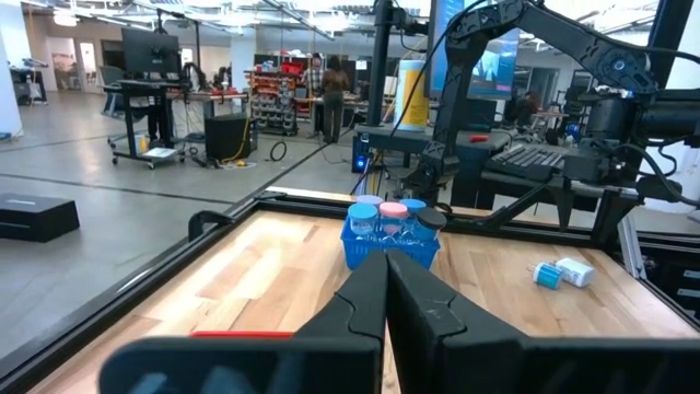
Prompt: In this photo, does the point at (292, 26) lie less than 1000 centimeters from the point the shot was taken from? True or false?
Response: true

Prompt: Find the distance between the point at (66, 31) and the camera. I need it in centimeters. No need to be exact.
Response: 503 centimeters

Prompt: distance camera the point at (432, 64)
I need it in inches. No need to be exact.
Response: 40 inches

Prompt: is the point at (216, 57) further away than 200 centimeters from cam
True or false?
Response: true

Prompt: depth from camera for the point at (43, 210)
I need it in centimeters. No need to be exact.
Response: 225 centimeters

